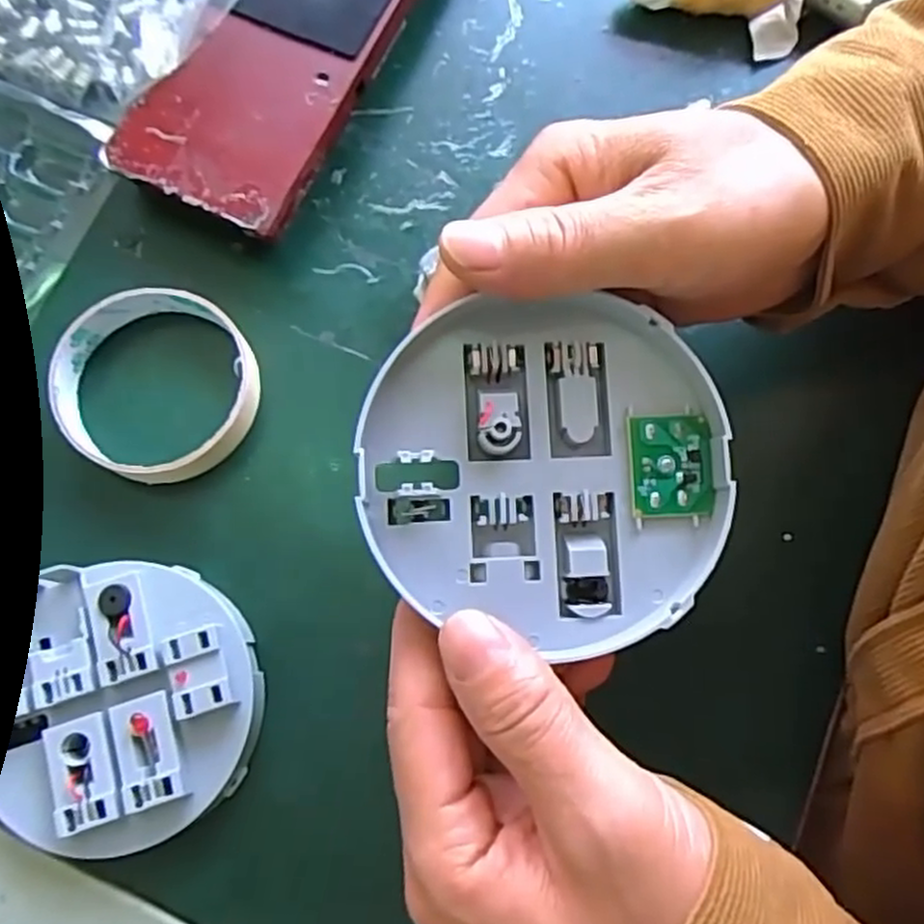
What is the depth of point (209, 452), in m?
0.308
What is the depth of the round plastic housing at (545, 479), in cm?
22.1
